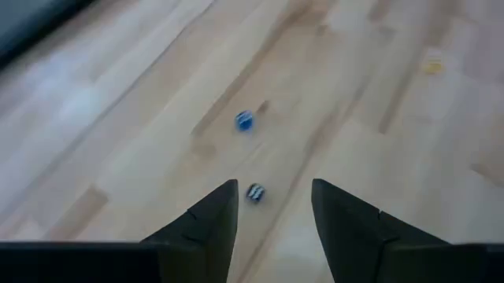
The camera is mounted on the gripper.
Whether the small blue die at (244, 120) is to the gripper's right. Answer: No.
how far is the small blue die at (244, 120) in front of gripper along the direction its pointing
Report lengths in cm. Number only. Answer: 16.1
